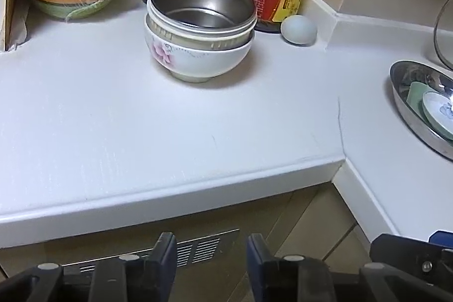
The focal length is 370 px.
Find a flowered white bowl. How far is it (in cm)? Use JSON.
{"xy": [196, 55], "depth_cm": 35.4}
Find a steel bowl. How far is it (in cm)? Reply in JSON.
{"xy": [202, 6], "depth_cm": 41.5}
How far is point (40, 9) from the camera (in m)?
0.448
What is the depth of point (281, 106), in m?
0.420
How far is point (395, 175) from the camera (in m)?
0.379
